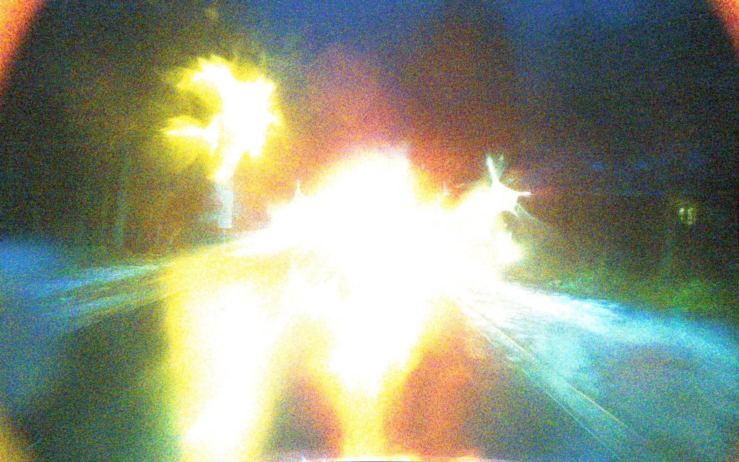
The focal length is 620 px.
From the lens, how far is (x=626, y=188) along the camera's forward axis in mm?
22919

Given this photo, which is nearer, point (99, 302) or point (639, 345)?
point (639, 345)

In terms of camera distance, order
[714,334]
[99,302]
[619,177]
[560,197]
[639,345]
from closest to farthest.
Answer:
[639,345], [714,334], [99,302], [619,177], [560,197]

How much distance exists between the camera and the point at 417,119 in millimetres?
51956

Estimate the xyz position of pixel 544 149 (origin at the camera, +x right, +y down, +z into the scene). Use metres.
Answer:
(6.88, -3.02, 25.38)

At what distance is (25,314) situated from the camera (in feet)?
34.7

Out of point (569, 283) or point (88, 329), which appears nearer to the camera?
point (88, 329)

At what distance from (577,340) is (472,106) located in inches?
1713

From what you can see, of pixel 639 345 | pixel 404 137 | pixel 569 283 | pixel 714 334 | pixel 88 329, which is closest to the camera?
pixel 639 345

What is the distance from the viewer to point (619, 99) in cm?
1938

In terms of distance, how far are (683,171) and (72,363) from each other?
21.8m

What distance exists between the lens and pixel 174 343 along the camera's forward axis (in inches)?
317

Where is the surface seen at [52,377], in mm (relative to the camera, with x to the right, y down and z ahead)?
(-3353, 1487, 6450)

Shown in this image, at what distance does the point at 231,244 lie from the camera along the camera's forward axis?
3119cm

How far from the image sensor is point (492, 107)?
161 feet

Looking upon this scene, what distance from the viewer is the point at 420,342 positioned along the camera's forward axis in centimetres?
857

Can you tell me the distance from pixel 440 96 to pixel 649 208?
1279 inches

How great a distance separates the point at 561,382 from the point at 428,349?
2088 millimetres

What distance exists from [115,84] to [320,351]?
2078 centimetres

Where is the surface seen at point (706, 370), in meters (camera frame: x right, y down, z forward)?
(3.34, 1.39, 6.29)

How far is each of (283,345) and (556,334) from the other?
3.69 m

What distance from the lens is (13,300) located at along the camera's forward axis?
38.3 ft

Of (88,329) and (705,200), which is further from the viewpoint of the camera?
(705,200)
